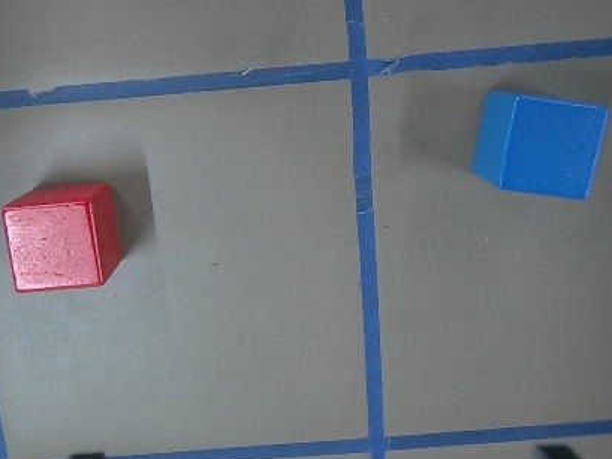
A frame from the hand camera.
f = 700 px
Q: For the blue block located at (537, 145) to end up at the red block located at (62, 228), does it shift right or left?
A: Left.
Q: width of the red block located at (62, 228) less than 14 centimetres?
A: Yes.
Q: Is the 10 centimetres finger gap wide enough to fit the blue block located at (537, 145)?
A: Yes.
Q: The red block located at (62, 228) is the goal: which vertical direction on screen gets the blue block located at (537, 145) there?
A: Down.
